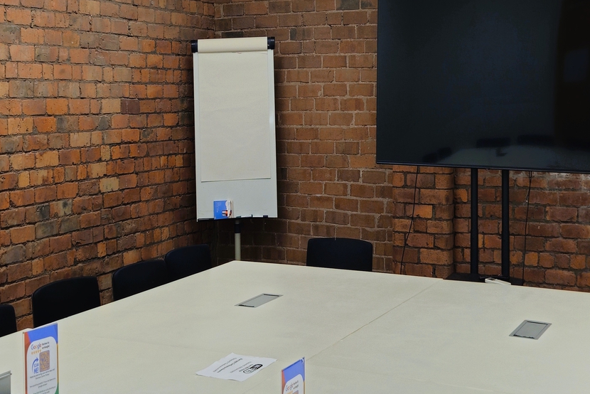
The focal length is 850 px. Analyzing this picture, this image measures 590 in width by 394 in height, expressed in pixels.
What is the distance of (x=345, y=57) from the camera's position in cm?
617

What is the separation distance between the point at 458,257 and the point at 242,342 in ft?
9.80

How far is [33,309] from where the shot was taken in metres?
3.80

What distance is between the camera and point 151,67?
231 inches

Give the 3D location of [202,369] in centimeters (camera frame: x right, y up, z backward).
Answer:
(-30, -57, -285)

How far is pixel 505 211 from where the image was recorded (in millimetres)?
4835

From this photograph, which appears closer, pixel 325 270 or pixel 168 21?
pixel 325 270

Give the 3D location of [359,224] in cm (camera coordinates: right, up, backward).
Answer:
(48, -20, -628)

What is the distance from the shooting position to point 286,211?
6.49m

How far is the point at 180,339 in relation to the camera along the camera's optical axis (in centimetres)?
322

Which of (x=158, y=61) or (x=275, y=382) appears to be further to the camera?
(x=158, y=61)

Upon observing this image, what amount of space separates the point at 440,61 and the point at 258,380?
2.57 m

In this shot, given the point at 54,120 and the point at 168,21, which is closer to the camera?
the point at 54,120

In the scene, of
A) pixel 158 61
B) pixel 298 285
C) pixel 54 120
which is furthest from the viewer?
pixel 158 61

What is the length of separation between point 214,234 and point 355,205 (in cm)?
116

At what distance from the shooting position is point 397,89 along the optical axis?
4.87 metres

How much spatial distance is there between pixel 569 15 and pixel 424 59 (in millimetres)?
815

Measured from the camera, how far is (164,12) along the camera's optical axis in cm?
597

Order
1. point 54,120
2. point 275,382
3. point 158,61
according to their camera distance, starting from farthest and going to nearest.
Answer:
point 158,61
point 54,120
point 275,382

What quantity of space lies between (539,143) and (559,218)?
125 cm

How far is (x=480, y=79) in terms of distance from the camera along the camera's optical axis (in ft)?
15.2

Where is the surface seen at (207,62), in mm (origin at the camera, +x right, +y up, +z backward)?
(-628, 975, -6084)

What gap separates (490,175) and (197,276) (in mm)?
2298
